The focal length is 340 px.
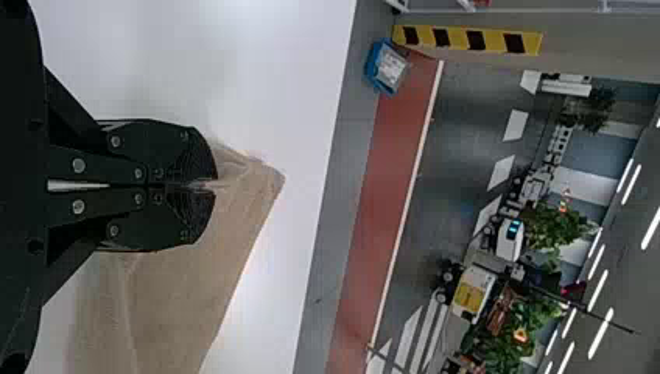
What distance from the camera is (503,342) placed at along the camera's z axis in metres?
9.178

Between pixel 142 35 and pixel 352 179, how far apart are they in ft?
6.537

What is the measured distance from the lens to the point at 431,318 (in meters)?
5.472

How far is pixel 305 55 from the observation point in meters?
0.400

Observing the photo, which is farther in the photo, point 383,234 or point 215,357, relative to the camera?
point 383,234

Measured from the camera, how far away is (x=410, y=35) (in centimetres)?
199.2

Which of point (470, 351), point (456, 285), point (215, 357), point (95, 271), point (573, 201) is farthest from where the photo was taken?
point (573, 201)

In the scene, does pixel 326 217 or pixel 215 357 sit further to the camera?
pixel 326 217

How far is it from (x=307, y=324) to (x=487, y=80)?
11.440 ft

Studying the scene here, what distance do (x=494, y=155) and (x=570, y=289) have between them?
8.423 ft

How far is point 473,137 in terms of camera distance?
431.9 centimetres

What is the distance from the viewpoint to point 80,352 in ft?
0.949

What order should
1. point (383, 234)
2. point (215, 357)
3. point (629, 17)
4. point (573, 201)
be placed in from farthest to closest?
1. point (573, 201)
2. point (383, 234)
3. point (629, 17)
4. point (215, 357)

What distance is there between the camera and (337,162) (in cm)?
201.9

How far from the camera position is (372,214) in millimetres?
2630

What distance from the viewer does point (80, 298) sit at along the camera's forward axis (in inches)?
11.00

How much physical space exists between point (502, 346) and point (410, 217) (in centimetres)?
808.1

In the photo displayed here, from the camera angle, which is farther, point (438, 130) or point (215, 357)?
point (438, 130)

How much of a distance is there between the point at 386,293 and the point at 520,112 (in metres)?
5.024

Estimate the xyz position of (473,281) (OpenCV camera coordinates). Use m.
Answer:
(2.136, 1.421, 4.985)

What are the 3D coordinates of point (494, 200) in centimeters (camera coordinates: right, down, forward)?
(343.3, 30.6, 702.9)

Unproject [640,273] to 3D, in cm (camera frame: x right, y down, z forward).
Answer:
(575.2, 162.9, 619.2)

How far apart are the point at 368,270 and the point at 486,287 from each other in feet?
9.425
